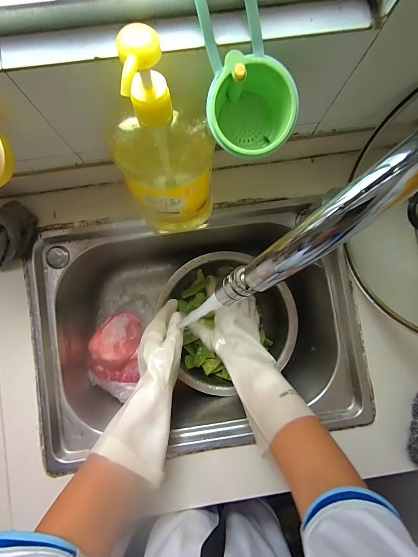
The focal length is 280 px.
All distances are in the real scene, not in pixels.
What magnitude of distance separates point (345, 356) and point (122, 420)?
0.36 m

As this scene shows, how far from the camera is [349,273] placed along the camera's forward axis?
1.521 feet

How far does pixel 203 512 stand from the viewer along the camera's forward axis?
0.44m

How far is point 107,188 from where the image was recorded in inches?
19.10

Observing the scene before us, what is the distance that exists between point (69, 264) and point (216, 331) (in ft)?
0.93

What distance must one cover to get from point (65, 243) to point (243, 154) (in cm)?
33.8

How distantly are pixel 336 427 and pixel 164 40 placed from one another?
0.55m

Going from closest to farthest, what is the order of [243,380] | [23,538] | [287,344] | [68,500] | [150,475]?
[23,538]
[68,500]
[150,475]
[243,380]
[287,344]

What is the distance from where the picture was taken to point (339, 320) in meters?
0.47

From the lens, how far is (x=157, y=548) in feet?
1.22

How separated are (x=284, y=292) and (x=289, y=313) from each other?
0.04 m

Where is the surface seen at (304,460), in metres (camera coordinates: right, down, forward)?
(0.113, 0.218, 0.333)

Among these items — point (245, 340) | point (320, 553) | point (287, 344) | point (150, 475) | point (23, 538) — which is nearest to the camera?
point (320, 553)

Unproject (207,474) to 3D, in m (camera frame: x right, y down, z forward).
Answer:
(-0.003, 0.336, 0.476)

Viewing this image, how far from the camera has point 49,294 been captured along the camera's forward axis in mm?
459

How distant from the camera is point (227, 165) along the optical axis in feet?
1.55

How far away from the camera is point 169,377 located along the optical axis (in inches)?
17.09

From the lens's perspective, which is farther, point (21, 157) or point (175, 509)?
point (175, 509)

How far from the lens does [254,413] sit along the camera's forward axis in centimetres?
39.8

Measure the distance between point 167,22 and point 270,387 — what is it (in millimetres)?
440

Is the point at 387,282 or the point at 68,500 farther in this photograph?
the point at 387,282

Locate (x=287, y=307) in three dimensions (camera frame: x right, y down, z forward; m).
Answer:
(0.158, 0.059, 0.558)

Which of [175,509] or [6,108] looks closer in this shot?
[6,108]
